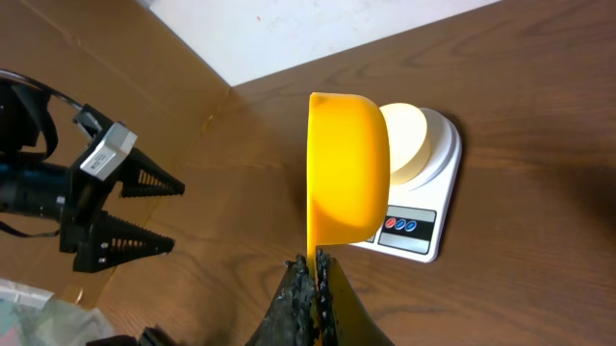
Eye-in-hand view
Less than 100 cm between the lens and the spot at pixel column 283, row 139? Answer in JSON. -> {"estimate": true}
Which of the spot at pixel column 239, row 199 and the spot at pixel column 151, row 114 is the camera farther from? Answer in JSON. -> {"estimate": "spot at pixel column 151, row 114"}
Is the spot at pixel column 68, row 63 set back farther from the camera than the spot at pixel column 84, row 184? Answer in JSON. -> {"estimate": true}
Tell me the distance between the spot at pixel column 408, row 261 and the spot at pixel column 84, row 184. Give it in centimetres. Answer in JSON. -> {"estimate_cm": 36.5}
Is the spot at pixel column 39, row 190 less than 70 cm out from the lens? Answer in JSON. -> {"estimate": true}
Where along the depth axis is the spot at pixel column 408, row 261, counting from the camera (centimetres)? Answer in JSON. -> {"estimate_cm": 38.5}
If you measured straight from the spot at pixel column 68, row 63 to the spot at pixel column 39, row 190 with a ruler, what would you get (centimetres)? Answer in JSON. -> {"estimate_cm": 69.6}
